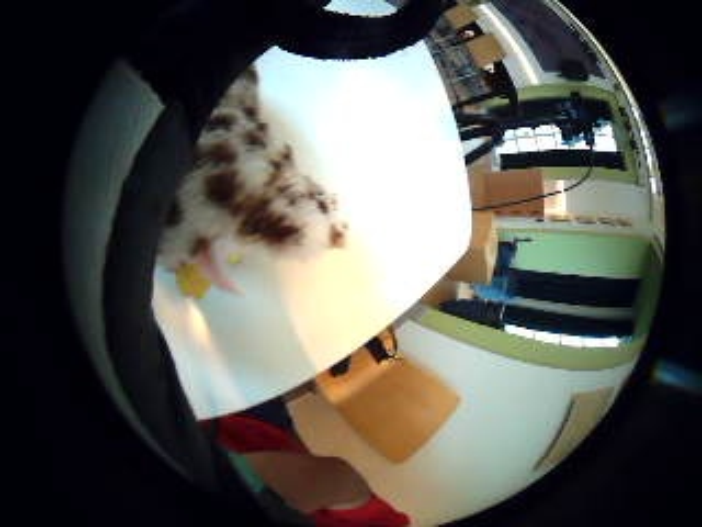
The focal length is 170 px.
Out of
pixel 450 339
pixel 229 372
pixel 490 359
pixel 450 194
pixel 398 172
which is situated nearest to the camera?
pixel 229 372

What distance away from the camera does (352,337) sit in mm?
169

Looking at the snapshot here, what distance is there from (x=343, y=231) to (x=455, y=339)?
1202 millimetres

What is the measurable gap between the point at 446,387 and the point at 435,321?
65.4cm

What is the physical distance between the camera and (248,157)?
91 millimetres

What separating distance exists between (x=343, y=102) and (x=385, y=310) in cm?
23.3

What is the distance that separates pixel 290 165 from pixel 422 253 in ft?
0.629

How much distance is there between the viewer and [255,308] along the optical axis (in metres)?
0.110

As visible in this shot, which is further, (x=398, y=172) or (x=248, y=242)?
(x=398, y=172)

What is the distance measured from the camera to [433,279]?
255mm

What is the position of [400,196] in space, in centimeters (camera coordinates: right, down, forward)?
(5.1, -6.6, 18.2)

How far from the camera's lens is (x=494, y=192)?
2401 millimetres

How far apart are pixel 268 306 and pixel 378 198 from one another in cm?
14.1

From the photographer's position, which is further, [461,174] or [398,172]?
[461,174]

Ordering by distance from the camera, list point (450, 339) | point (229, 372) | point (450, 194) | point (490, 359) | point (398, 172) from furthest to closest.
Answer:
point (450, 339)
point (490, 359)
point (450, 194)
point (398, 172)
point (229, 372)

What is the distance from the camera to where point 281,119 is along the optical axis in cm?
9.8

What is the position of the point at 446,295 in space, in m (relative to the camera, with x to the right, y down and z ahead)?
(1.142, 0.534, 1.909)

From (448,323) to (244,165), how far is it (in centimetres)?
143.2

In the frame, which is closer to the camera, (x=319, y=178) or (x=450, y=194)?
(x=319, y=178)

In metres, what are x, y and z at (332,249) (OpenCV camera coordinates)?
(-0.021, -0.004, 0.142)

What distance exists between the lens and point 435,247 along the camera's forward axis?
0.791 ft

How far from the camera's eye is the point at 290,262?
12.2 centimetres

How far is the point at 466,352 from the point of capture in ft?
2.592
